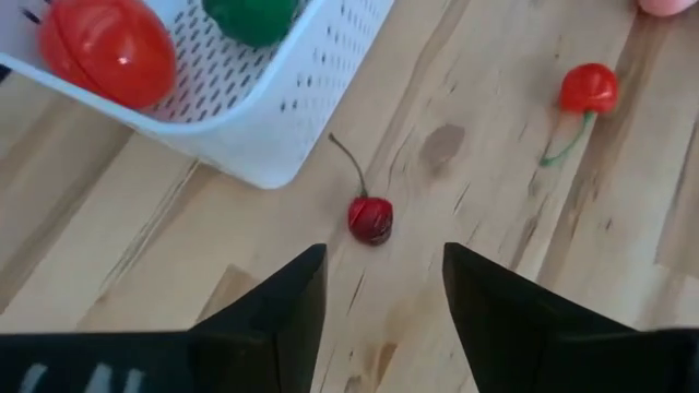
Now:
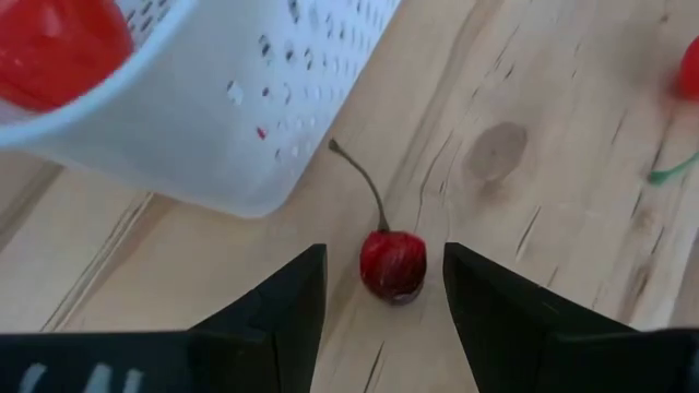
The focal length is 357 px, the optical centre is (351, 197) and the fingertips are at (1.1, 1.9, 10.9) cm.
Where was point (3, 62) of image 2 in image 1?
[89, 69]
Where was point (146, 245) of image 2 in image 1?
[190, 208]
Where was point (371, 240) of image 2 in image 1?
[355, 203]
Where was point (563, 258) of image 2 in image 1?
[482, 216]
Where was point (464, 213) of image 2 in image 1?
[419, 186]
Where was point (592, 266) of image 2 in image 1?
[501, 222]
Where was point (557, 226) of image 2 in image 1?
[480, 195]
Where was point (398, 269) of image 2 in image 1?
[373, 222]
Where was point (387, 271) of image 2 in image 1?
[366, 224]
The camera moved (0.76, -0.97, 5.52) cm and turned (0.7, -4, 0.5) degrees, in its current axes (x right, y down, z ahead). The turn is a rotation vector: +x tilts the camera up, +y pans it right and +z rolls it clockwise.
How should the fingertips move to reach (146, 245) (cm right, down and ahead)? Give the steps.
Same point in image 1: (190, 208)
Lens distortion: small
With the camera's turn undone = (190, 208) rotated by (-0.7, 4, -0.5) degrees = (219, 213)
Parallax in x = 219 - 146 = 73 px
Pixels from centre = 219 - 351 = -132 px
Depth = (focal length × move right - pixels from centre × move ahead) / parallax = (357 × 0.76 - (-132) × 5.52) / 73 = (271.32 - (-728.64)) / 73 = 999.96 / 73 = 13.7 cm
Right of the camera = (x - centre x) × depth / focal length = (146 - 351) × 13.7 / 357 = -7.9 cm
Down from the camera = (y - centre y) × depth / focal length = (245 - 197) × 13.7 / 357 = 1.8 cm
From the fingertips = (right, down, depth) - fingertips = (-7.9, 1.8, 13.7) - (1.1, 1.9, 10.9) = (-9.0, -0.1, 2.8) cm
Would closing now pinch that exact spot? no
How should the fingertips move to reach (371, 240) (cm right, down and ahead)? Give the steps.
Same point in image 1: (355, 203)
Lens distortion: small
With the camera's turn undone = (355, 203) rotated by (-0.7, 4, -0.5) degrees = (380, 207)
Parallax in y = 207 - 240 = -33 px
Pixels from centre = 207 - 197 = 10 px
Depth = (focal length × move down - pixels from centre × move ahead) / parallax = (357 × (-0.97) - 10 × 5.52) / (-33) = (-346.29 - 55.2) / (-33) = -401.49 / (-33) = 12.2 cm
Right of the camera = (x - centre x) × depth / focal length = (371 - 351) × 12.2 / 357 = 0.7 cm
Down from the camera = (y - centre y) × depth / focal length = (240 - 197) × 12.2 / 357 = 1.5 cm
From the fingertips = (right, down, depth) - fingertips = (0.7, 1.5, 12.2) - (1.1, 1.9, 10.9) = (-0.4, -0.4, 1.3) cm
Would closing now pinch that exact spot? maybe
